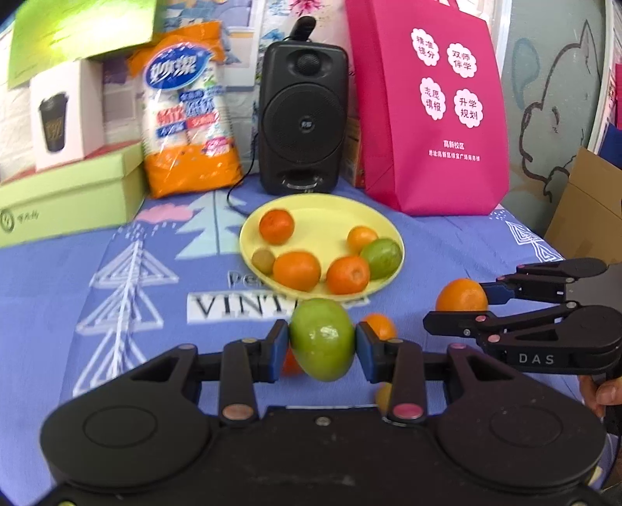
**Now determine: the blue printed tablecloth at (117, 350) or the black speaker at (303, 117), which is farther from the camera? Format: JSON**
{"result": "black speaker"}

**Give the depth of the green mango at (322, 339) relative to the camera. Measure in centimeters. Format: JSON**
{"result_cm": 13.4}

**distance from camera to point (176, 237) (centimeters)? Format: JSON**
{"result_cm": 31.9}

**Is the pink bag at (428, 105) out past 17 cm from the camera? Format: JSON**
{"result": true}

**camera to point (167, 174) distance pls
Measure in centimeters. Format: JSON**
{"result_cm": 36.2}

